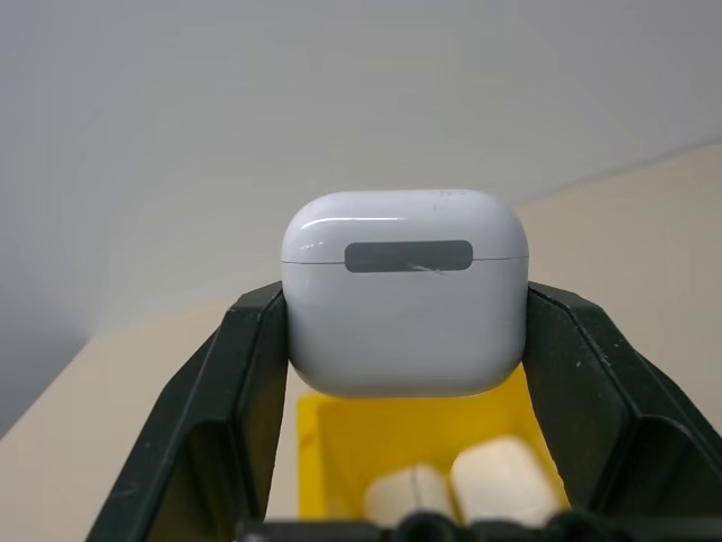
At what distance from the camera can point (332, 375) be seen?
3.52 inches

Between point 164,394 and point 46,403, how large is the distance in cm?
52.3

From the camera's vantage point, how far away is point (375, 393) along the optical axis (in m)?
0.09

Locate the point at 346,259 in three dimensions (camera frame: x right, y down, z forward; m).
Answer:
(-0.002, -0.003, 0.085)

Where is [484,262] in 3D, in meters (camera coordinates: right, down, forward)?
(0.024, -0.002, 0.084)

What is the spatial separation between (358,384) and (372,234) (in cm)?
3.1

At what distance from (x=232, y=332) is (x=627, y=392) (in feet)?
0.20

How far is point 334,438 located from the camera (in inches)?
8.83

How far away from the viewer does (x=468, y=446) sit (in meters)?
0.23

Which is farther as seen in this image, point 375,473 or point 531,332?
point 375,473

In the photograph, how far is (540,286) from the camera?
0.09 m

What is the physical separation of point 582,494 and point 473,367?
2.8cm

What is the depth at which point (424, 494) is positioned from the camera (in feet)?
0.71

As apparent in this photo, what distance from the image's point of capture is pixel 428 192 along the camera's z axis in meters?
0.09

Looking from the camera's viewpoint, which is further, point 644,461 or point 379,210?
point 379,210

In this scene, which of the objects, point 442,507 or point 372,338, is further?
point 442,507

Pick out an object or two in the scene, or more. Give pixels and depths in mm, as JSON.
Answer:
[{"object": "closed white case", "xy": [404, 291], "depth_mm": 86}]

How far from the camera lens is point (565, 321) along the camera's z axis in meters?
0.07
